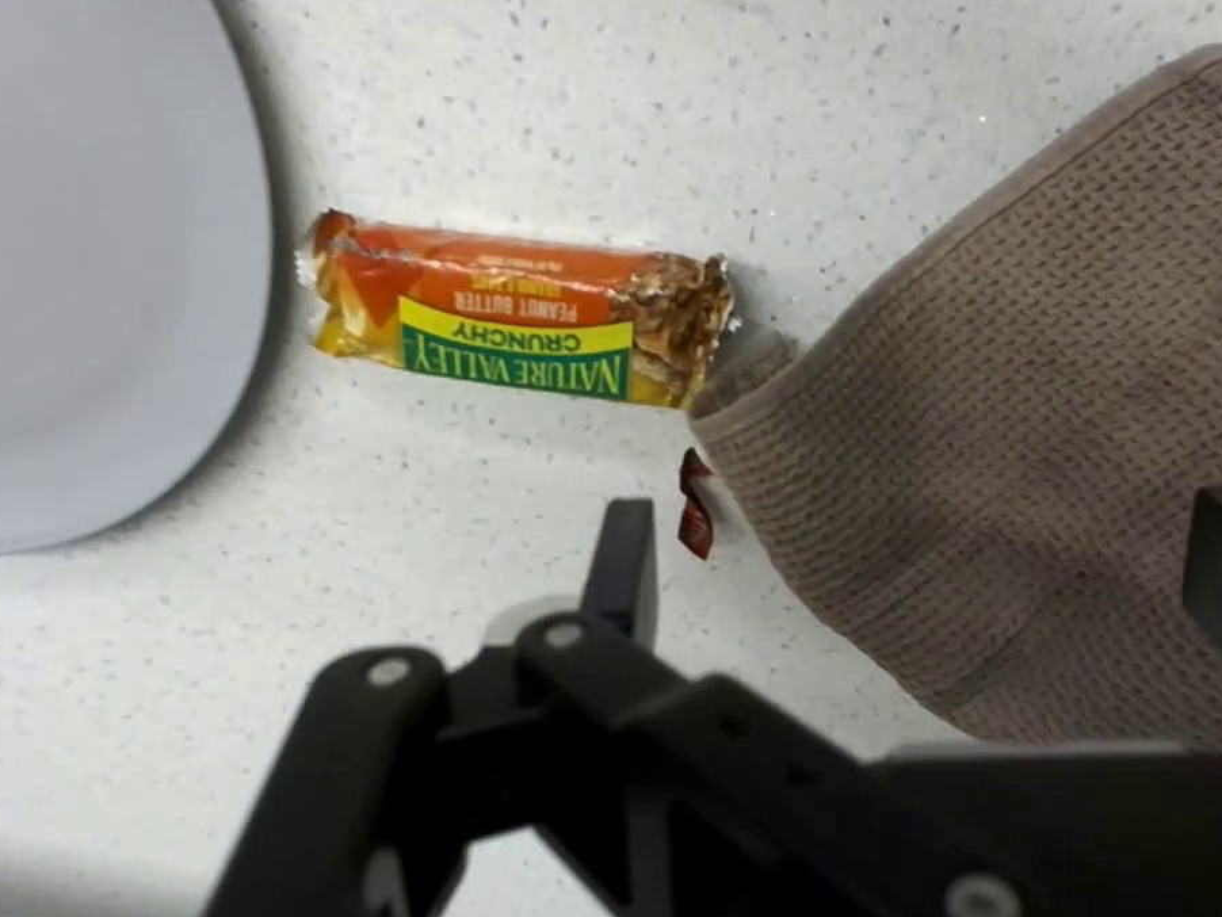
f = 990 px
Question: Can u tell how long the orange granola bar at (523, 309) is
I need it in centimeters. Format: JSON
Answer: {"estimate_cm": 11.7}

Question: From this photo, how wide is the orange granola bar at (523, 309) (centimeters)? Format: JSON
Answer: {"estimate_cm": 4.2}

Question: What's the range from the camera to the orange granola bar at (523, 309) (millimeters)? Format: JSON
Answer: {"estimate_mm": 278}

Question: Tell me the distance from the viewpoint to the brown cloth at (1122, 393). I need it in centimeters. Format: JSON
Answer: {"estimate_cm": 26.0}

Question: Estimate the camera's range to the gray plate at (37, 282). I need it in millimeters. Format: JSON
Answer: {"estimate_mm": 303}

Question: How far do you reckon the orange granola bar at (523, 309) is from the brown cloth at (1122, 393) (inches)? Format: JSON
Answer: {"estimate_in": 6.5}

